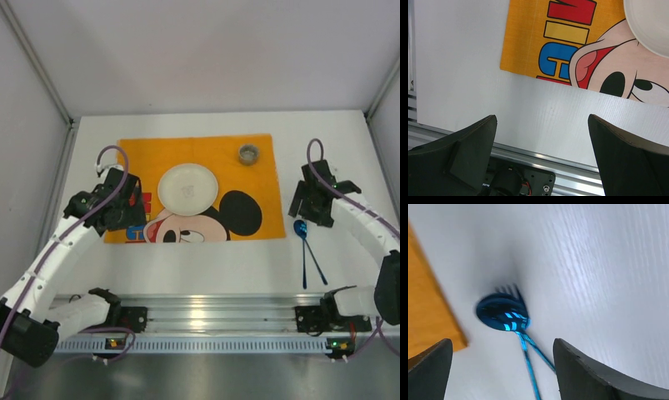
forward gap from fingertips along the approach axis to the blue fork near (x=524, y=310) ... 4.9 cm
finger-to-blue spoon near (x=502, y=313) gap ... 4.6 cm
the blue fork near (x=524, y=310) left-right offset from the jaws ... 1.9 cm to the right
